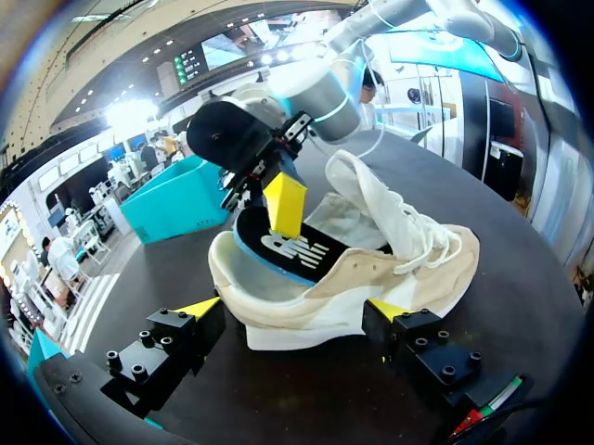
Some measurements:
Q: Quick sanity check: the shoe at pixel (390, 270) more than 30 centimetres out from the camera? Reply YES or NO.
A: NO
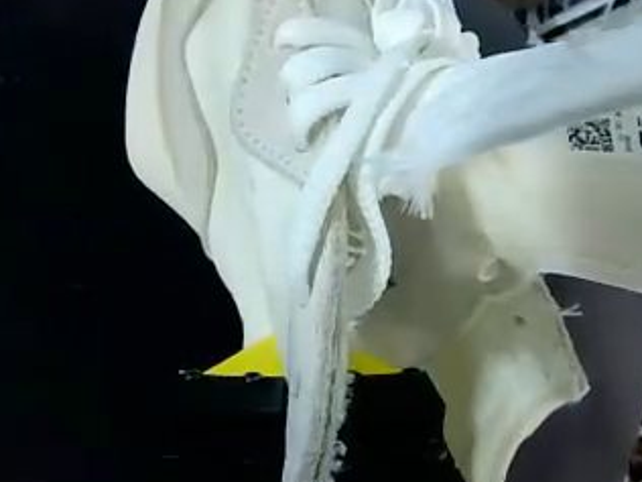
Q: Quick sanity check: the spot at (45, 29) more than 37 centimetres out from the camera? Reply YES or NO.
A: NO
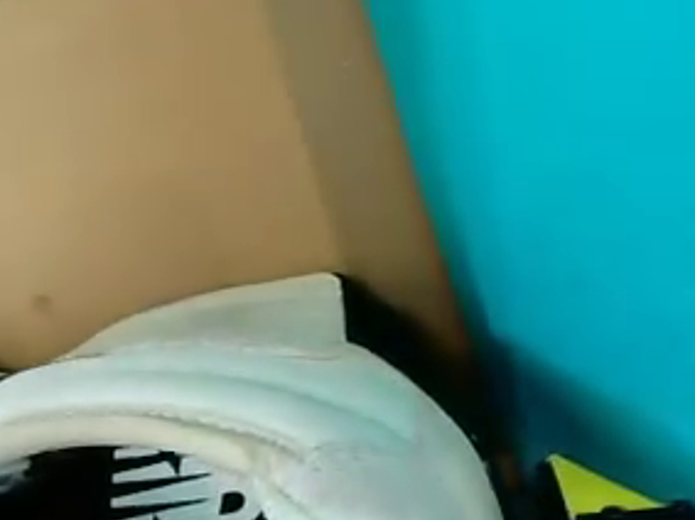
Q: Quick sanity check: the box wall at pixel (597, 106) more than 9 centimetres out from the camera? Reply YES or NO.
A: NO
